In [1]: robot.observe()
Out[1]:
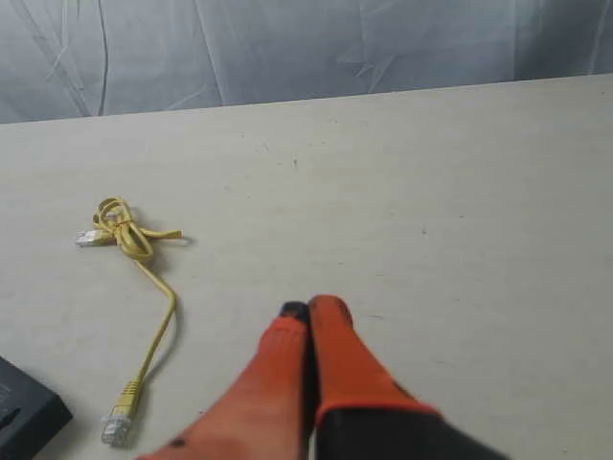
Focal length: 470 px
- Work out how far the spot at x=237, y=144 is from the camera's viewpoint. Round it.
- Estimated at 57 centimeters.
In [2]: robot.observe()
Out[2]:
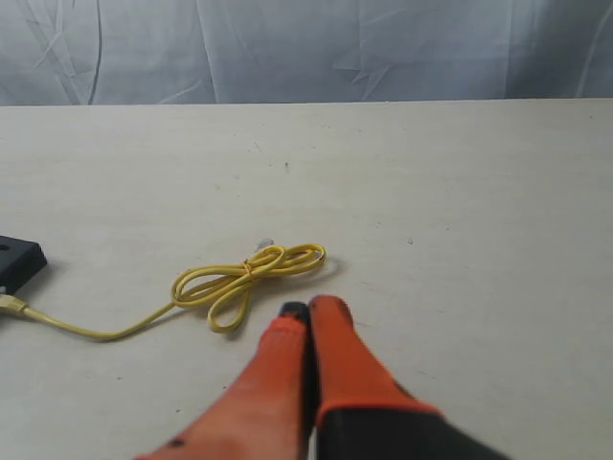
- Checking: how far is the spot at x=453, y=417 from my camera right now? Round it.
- Roughly 27 centimeters.
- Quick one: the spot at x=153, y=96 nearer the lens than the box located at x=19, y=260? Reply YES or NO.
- NO
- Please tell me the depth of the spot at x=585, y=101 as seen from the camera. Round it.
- The camera is 62 centimeters from the spot at x=585, y=101.
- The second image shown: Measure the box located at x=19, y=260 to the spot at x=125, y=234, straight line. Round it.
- 9 centimeters
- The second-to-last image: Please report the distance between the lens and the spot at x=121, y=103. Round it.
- Estimated at 84 centimeters.
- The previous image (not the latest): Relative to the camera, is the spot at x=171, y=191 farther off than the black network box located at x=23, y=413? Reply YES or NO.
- YES
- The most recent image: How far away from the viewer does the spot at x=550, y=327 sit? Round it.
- Estimated at 32 centimeters.
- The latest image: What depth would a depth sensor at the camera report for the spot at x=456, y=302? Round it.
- Depth: 35 centimeters.
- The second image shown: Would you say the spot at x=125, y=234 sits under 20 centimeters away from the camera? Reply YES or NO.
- NO
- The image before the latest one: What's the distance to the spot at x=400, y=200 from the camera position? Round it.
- 44 centimeters, roughly.
